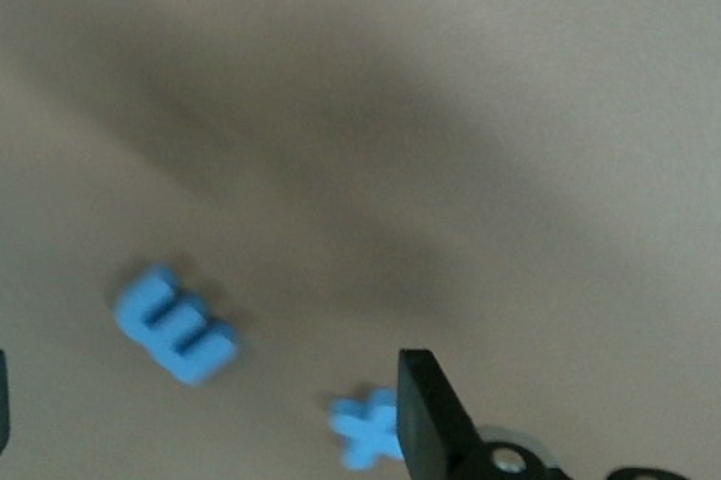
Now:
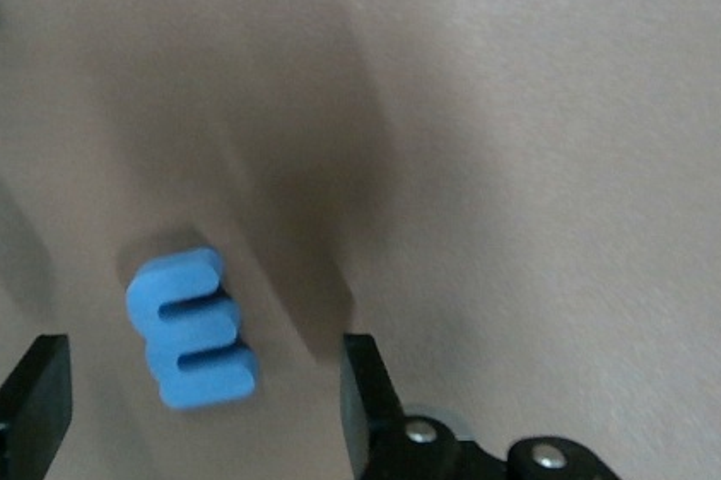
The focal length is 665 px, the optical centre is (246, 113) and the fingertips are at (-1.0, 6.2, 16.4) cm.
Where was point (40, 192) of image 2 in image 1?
[24, 263]
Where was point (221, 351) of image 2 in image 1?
[201, 332]
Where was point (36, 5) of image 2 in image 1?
out of view
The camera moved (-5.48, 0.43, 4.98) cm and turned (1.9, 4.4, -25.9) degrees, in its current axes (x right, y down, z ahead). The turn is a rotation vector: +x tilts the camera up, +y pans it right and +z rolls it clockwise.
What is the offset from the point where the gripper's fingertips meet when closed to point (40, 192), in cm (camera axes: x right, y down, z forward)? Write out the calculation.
Match in image 1: (24, 263)
Lens distortion: small
Corrected for the turn = (24, 263) rotated by (-1.9, -4.4, 25.9) degrees = (-85, 162)
Disparity in x = -85 - 40 = -125 px
Pixels from centre = -85 - 246 = -331 px
Depth = (focal length * move right - pixels from centre * move ahead) / disparity = (665 * (-5.48) - (-331) * 4.98) / (-125) = (-3644.2 - (-1648.38)) / (-125) = -1995.82 / (-125) = 16.0 cm
Right of the camera = (x - centre x) * depth / focal length = (40 - 246) * 16.0 / 665 = -5.0 cm
Down from the camera = (y - centre y) * depth / focal length = (192 - 113) * 16.0 / 665 = 1.9 cm
Offset = (right, down, depth) - fingertips = (-5.0, 1.9, 16.0) - (-1.0, 6.2, 16.4) = (-4.0, -4.3, -0.4) cm
Is that point where the fingertips would close? no
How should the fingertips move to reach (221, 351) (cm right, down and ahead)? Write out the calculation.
Match in image 1: (201, 332)
Lens distortion: small
Corrected for the turn = (201, 332) rotated by (-1.9, -4.4, 25.9) degrees = (51, 305)
Disparity in x = 51 - 221 = -170 px
Pixels from centre = 51 - 246 = -195 px
Depth = (focal length * move right - pixels from centre * move ahead) / disparity = (665 * (-5.48) - (-195) * 4.98) / (-170) = (-3644.2 - (-971.1)) / (-170) = -2673.1 / (-170) = 15.7 cm
Right of the camera = (x - centre x) * depth / focal length = (221 - 246) * 15.7 / 665 = -0.6 cm
Down from the camera = (y - centre y) * depth / focal length = (351 - 113) * 15.7 / 665 = 5.6 cm
Offset = (right, down, depth) - fingertips = (-0.6, 5.6, 15.7) - (-1.0, 6.2, 16.4) = (0.4, -0.6, -0.7) cm
Is that point where the fingertips would close? yes
